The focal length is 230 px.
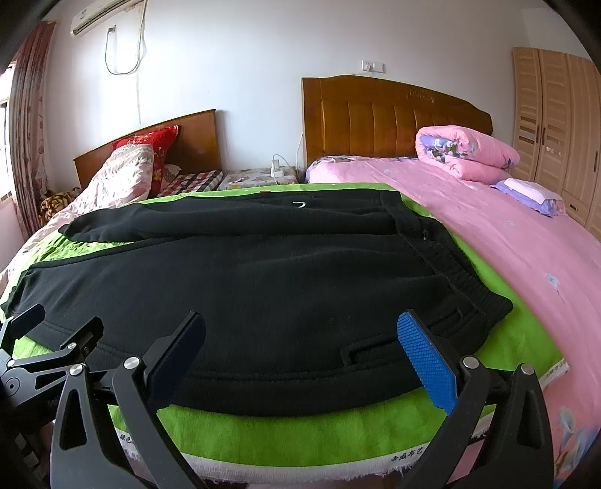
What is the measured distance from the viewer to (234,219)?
32.1 centimetres

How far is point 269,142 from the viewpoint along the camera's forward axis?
1.554 m

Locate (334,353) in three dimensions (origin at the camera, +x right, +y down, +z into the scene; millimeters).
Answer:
(26, 82, 170)

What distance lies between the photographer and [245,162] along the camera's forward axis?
1603mm

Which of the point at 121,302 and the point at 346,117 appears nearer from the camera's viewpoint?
the point at 121,302

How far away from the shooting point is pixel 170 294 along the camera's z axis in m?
0.223

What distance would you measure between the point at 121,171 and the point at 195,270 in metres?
1.351

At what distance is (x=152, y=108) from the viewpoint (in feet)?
4.075

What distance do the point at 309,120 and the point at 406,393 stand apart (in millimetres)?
1573

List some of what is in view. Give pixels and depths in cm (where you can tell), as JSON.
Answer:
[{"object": "wardrobe", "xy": [556, 120]}, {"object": "pink bed", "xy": [526, 241]}, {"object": "rolled pink quilt", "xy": [466, 154], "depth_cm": 101.3}]

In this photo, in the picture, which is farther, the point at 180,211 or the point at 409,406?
the point at 180,211

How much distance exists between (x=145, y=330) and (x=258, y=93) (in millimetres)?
1669

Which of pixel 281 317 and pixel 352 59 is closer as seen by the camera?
pixel 281 317

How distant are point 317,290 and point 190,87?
5.833 feet

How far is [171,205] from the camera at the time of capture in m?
0.409

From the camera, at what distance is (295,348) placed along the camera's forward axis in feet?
0.571

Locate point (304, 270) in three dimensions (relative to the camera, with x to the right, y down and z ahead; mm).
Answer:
(2, 22, 246)

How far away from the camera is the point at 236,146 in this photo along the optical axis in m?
1.532
